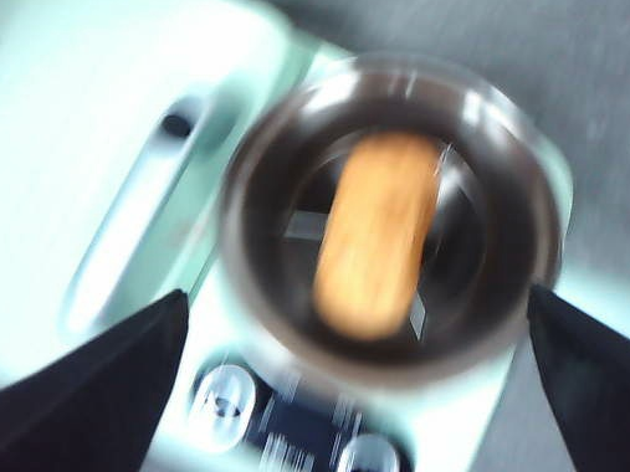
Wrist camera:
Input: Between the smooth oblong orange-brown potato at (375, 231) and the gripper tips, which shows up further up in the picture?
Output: The smooth oblong orange-brown potato at (375, 231)
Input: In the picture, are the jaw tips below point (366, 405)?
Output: No
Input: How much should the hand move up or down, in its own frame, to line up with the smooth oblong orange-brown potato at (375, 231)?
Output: Down: 0.041 meters
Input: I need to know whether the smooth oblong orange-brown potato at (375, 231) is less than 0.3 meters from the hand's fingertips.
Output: Yes
